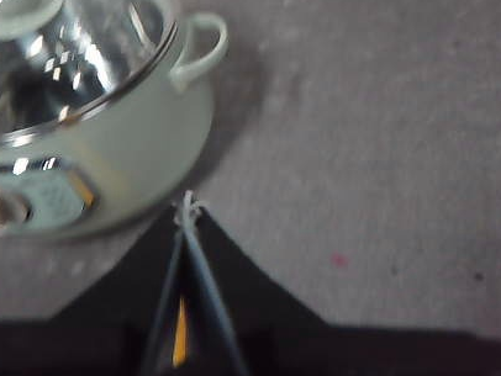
Question: Distance the end effector must still advance to come level with the pot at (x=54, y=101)? Roughly is fine.
Answer: 16in

Question: distance left right from fingers to the lid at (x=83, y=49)? Roughly is fine.
Answer: 4in left

Question: Relative to the gripper, how far over to the left or right is the pot? Roughly is fine.
Answer: 5in left

Question: How far ahead of the fingertips, in the direction they point, is the lid? Roughly is fine.
Answer: 15in

